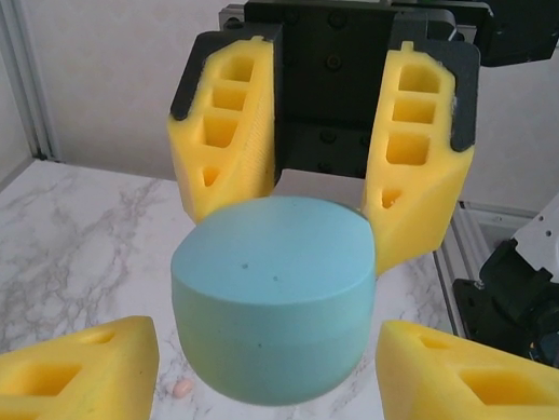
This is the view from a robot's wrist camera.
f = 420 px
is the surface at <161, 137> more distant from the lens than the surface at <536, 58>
yes

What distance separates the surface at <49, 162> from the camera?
The depth is 30 in.

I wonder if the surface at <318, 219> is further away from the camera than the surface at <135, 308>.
no

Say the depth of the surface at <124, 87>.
Depth: 29 in.

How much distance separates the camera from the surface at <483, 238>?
Roughly 28 in from the viewpoint.

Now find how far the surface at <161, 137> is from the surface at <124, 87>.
About 4 in.

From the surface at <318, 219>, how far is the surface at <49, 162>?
It's about 31 in.

